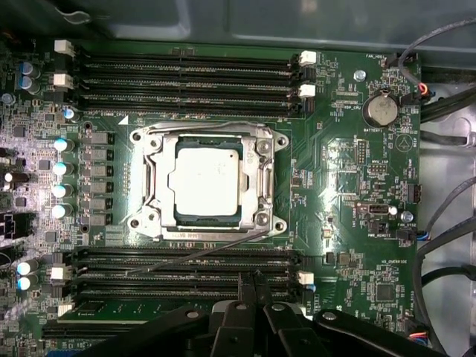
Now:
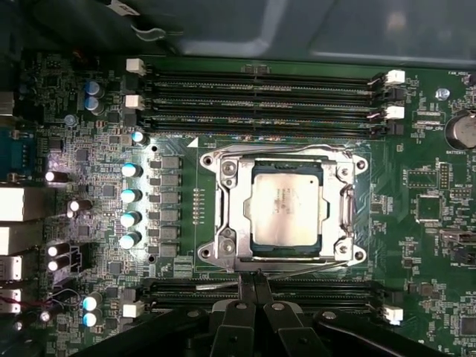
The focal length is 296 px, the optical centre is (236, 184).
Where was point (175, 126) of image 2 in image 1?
[107, 104]
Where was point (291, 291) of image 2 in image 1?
[216, 259]
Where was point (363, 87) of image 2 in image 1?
[282, 68]
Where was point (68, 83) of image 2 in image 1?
[6, 64]
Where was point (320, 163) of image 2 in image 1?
[240, 139]
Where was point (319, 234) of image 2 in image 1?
[239, 205]
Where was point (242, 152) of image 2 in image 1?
[169, 129]
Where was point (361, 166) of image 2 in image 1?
[282, 143]
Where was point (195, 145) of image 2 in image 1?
[126, 122]
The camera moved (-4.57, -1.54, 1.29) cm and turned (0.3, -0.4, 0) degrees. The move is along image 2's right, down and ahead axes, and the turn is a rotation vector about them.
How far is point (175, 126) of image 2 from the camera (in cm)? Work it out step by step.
In image 1: (107, 104)
Lens distortion: small
With the camera's turn undone = (107, 104) rotated by (-0.3, 0.4, 0) degrees = (110, 106)
Shift in x = 110 - 175 = -65 px
Pixels from centre = 110 - 236 = -126 px
Depth = (focal length × move right - pixels from centre × move ahead) / shift = (296 × (-4.57) - (-126) × 1.29) / (-65) = (-1352.72 - (-162.54)) / (-65) = -1190.18 / (-65) = 18.3 cm
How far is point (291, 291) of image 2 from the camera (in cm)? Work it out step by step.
In image 1: (216, 259)
Lens distortion: small
With the camera's turn undone = (216, 259) rotated by (-0.3, 0.4, 0) degrees = (218, 261)
Shift in x = 218 - 291 = -73 px
Pixels from centre = 218 - 236 = -18 px
Depth = (focal length × move right - pixels from centre × move ahead) / shift = (296 × (-4.57) - (-18) × 1.29) / (-73) = (-1352.72 - (-23.22)) / (-73) = -1329.5 / (-73) = 18.2 cm
